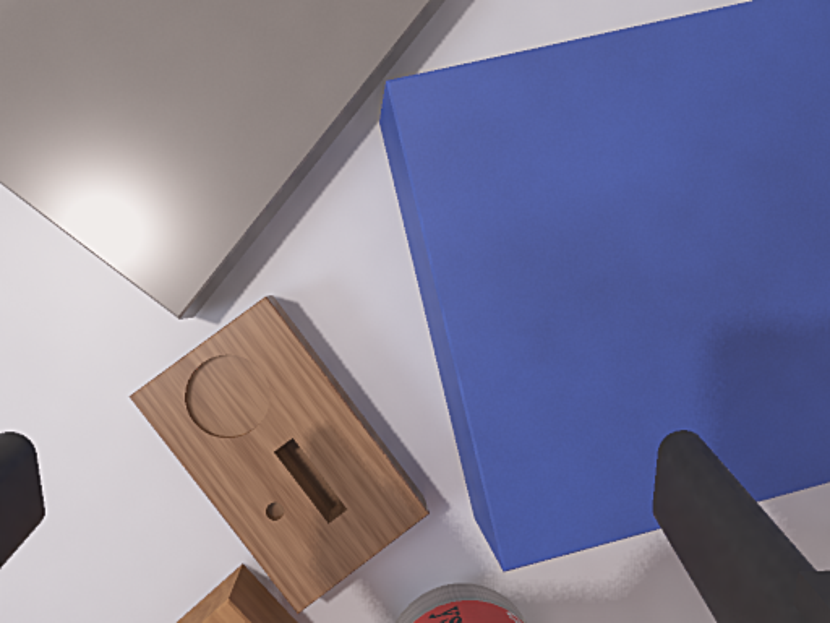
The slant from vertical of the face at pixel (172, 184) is 90 degrees.
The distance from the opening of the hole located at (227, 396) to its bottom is 0.3 cm.
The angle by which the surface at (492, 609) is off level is 89 degrees.
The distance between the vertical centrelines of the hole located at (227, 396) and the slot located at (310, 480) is 3.7 cm.
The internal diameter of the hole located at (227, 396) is 2.6 cm.
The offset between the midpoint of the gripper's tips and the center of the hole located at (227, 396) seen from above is 3.8 cm.
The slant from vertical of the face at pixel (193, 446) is 90 degrees.
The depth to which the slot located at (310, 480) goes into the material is 1.5 cm.
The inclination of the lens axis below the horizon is 85 degrees.
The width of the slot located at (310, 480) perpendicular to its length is 0.8 cm.
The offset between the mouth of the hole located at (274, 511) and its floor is 0.4 cm.
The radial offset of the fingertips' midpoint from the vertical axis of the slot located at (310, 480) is 3.1 cm.
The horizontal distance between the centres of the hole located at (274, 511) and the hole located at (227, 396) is 3.9 cm.
